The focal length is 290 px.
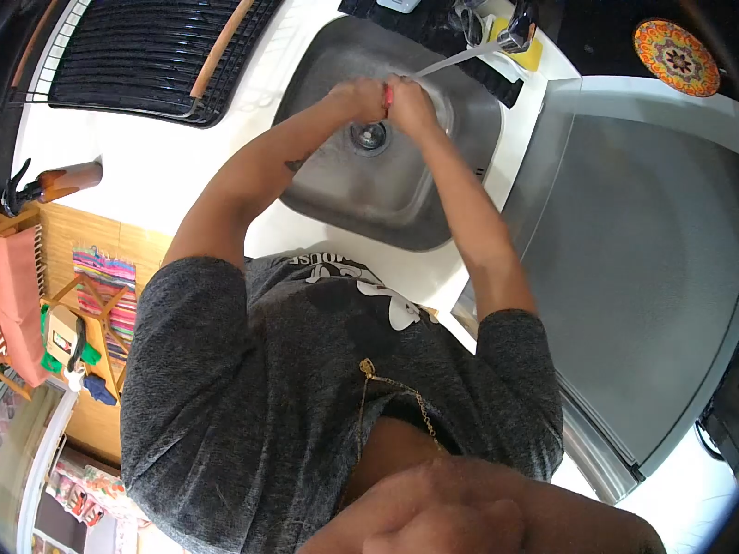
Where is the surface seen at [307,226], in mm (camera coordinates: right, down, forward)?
(-98, -81, 442)

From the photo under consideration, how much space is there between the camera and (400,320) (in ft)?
0.841

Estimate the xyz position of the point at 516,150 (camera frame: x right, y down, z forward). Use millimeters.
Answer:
(300, -255, 476)

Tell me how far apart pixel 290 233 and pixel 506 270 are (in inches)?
12.75

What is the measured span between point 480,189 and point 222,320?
341mm

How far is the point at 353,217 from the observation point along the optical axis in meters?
0.623

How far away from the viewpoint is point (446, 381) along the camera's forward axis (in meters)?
0.219

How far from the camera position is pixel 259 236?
0.425m

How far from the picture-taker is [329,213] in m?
0.603

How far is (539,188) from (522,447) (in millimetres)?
520

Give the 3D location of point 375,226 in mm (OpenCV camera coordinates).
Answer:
(14, -110, 616)

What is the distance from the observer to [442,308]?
567 millimetres

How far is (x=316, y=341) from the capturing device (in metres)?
0.205

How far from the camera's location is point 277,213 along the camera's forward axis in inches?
16.59

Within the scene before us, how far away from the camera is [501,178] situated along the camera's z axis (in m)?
0.495
